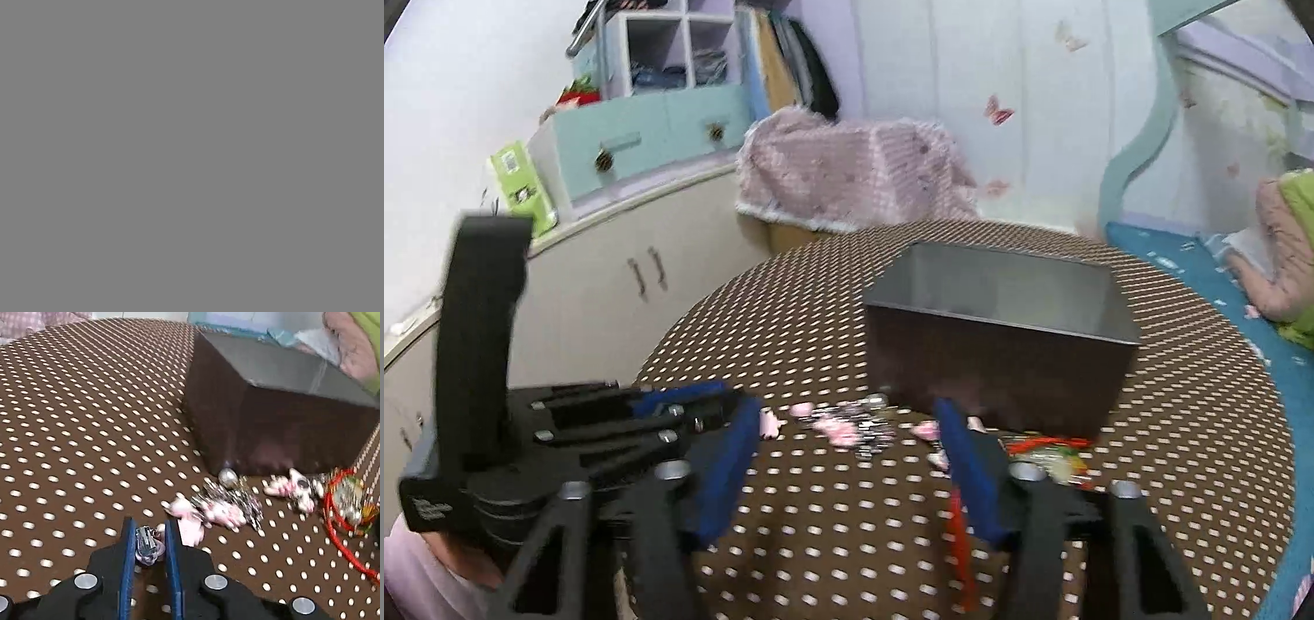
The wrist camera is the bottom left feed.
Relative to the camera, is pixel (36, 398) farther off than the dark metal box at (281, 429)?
yes
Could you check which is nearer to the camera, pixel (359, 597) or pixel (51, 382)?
Looks like pixel (359, 597).
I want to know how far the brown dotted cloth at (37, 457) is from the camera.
It's about 6.2 in away.
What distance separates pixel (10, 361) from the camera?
9.5 in.
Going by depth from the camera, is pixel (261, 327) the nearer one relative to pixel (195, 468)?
no
